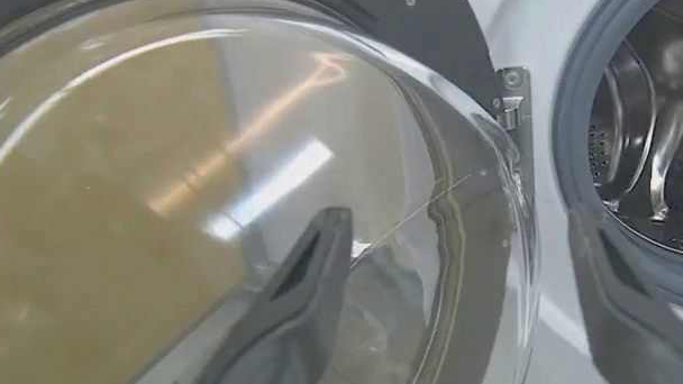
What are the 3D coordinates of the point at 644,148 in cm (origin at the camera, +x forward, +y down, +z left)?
(73.5, -6.4, -44.1)

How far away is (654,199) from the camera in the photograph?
0.76m

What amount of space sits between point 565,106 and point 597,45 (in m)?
0.05

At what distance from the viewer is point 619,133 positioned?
0.73 metres

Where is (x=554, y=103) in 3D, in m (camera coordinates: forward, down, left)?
(0.419, -0.072, -0.169)

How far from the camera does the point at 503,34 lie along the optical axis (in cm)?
41.2

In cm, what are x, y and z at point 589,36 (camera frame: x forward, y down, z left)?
(38.8, -12.0, -18.6)

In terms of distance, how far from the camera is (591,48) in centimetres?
39.0

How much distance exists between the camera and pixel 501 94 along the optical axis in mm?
425

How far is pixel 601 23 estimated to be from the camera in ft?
1.25

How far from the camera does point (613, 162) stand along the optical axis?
753 millimetres

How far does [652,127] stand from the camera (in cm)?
71.8

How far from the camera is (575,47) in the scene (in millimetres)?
396
